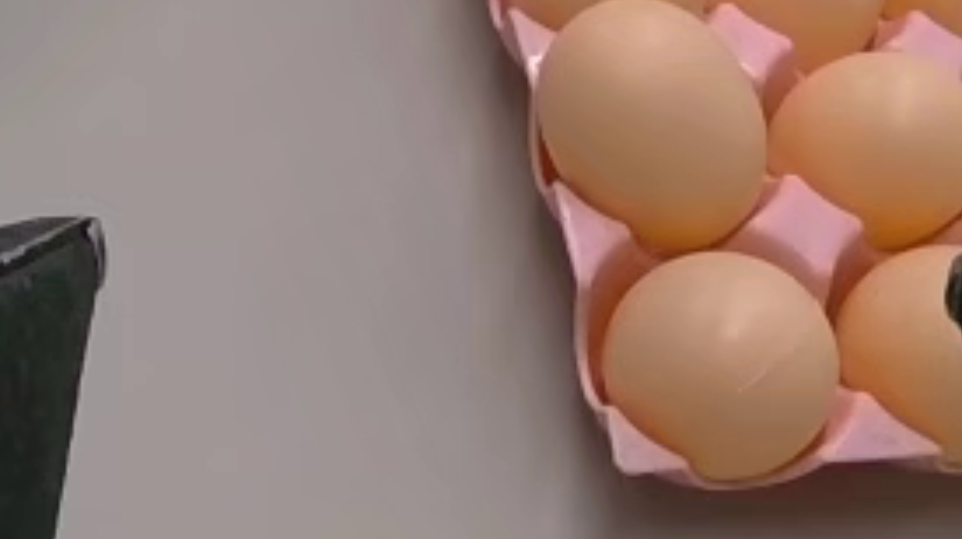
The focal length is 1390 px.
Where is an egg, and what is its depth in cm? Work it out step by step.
Location: (718, 358)
Edges: (634, 288), (817, 434)
Size in the image = √((817 − 634)² + (434 − 288)²) = 234 px
Actual size ≈ 3.8 cm
Distance from the camera = focal length × actual size ÷ size in the image = 1390 × 3.8 ÷ 234 = 22.6 cm
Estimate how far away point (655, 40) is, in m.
0.254
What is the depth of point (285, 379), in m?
0.252
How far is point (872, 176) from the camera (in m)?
0.260
